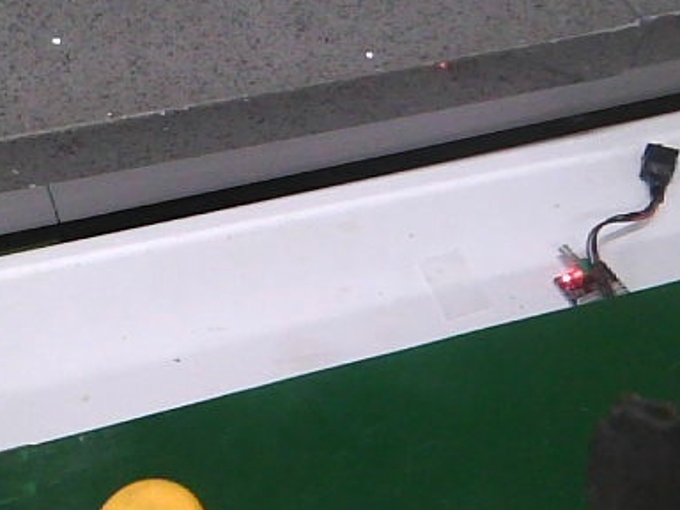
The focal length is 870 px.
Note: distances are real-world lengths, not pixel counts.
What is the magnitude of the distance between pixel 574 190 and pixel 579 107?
6.9 centimetres

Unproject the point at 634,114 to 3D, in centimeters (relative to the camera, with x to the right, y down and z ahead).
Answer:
(20.9, -10.0, 63.5)

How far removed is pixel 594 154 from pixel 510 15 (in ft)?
0.391

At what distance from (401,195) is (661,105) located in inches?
8.23

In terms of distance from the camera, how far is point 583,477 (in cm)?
38.9

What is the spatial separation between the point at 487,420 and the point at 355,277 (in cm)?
15.9

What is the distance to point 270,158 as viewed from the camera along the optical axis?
556mm

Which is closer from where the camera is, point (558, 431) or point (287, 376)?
point (558, 431)

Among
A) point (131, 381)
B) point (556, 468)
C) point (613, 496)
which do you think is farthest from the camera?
point (131, 381)

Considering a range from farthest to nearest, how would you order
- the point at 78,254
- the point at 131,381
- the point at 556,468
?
the point at 78,254
the point at 131,381
the point at 556,468

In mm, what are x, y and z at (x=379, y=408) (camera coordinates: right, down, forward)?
(18, 70, 398)

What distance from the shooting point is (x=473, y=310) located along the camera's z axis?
516 mm

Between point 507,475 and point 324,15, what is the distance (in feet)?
1.008

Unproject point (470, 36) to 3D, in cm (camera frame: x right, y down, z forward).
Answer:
(7.9, -13.3, 53.5)

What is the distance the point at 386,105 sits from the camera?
53.3cm

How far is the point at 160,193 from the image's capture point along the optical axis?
55.2 cm

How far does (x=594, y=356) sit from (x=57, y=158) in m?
0.306

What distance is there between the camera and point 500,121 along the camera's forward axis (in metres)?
0.600

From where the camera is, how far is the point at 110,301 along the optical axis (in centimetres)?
51.4

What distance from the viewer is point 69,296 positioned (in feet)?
1.689

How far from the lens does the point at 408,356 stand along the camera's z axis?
415mm

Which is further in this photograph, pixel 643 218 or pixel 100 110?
pixel 643 218

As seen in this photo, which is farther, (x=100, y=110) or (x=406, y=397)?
(x=100, y=110)
